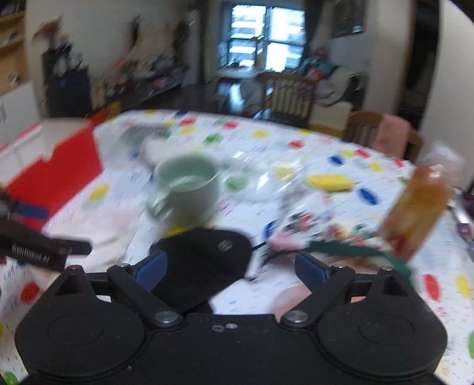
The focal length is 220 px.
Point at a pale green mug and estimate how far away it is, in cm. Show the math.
Position in the image: (195, 178)
Opposite edges: (177, 225), (193, 154)
Size in the image = √((193 - 177)² + (225 - 154)²) = 73 px
Physical size ≈ 10.4 cm
Depth = focal length · physical size / size in the image = 220 · 10.4 / 73 = 31.3 cm
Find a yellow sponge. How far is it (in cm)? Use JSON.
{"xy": [331, 183], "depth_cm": 37.3}
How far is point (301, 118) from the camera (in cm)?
160.7
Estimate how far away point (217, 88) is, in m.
3.023
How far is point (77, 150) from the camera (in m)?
0.320
